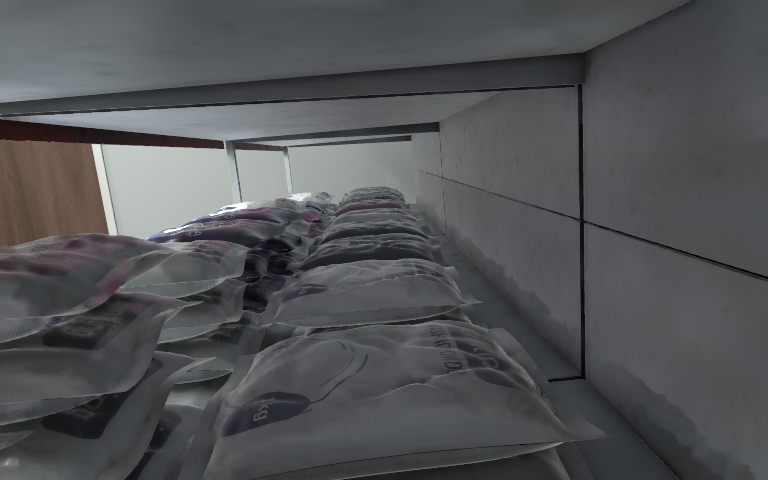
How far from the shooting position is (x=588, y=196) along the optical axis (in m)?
0.44

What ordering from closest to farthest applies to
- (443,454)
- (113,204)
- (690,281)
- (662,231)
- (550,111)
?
(443,454) → (690,281) → (662,231) → (550,111) → (113,204)

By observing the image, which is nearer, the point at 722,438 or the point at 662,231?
the point at 722,438

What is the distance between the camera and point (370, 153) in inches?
110.07

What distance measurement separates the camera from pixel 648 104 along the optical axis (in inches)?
13.26

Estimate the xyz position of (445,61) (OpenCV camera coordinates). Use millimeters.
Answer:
(53, -155, 408)

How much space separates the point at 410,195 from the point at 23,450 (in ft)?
8.62

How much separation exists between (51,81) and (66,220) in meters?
2.97

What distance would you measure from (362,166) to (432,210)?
1.24 meters

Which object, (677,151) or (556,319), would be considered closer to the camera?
(677,151)

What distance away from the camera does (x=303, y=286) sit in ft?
1.86

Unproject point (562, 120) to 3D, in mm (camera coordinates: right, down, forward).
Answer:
(185, -124, 487)

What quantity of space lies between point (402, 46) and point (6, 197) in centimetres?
332.3

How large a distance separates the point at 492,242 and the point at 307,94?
1.652 feet

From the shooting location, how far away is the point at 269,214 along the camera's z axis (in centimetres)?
95.3

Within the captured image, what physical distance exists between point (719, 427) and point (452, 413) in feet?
0.56

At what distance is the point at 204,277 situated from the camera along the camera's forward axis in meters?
0.51

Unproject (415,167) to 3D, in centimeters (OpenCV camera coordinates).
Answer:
(14.3, -33.0, 213.5)

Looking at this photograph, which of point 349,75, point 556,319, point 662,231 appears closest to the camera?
point 662,231

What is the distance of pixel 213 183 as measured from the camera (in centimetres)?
279.9

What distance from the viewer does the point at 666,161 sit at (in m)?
0.32

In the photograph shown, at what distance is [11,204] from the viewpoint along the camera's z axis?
9.146 feet

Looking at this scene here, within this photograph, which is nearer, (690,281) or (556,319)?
(690,281)
